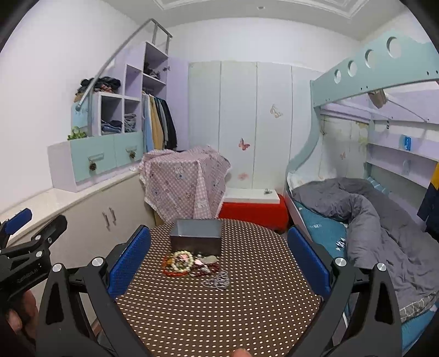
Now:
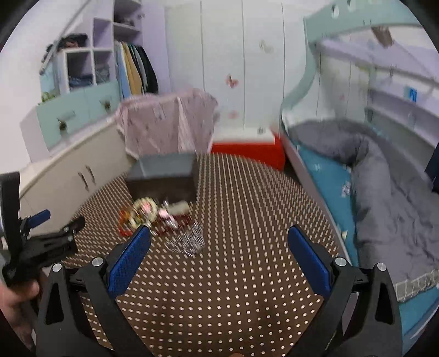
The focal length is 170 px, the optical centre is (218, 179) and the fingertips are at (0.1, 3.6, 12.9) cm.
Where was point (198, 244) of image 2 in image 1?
[225, 283]
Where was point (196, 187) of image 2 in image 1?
[221, 246]
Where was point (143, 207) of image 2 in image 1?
[182, 257]
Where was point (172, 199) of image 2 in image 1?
[204, 253]
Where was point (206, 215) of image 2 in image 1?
[229, 266]
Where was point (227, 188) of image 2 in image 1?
[243, 248]
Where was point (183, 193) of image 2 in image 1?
[213, 249]
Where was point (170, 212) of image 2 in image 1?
[203, 262]
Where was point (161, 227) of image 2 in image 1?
[197, 272]
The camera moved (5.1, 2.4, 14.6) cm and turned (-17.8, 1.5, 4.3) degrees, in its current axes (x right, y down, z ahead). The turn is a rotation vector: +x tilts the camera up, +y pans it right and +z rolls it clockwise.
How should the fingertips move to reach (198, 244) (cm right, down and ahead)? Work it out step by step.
Match in image 1: (225, 283)
Lens distortion: too large to triangulate
Depth ≈ 24.9 cm
Right of the camera ≈ -3.2 cm
Down from the camera ≈ 10.1 cm
Offset = (right, down, depth) − fingertips = (-3.2, 10.1, 24.9) − (0.1, 3.6, 12.9) = (-3.3, 6.5, 12.0) cm
Would the fingertips close on that exact spot? no
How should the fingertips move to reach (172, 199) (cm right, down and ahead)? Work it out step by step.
Match in image 1: (204, 253)
Lens distortion: small
Without the rotation = (204, 253) rotated by (17.8, -1.5, -4.3) degrees = (204, 197)
Shift in x = 204 − 172 = 32 px
Pixels from centre = 204 − 218 = -14 px
Depth = (focal length × move right − pixels from centre × move ahead) / shift = (170 × 5.1 − (-14) × 14.6) / 32 = (867 − (-204.4)) / 32 = 1071.4 / 32 = 33.5 cm
Right of the camera ≈ -9.3 cm
Down from the camera ≈ 4.1 cm
Offset = (right, down, depth) − fingertips = (-9.3, 4.1, 33.5) − (0.1, 3.6, 12.9) = (-9.4, 0.5, 20.6) cm
Would the fingertips close on that exact spot? no
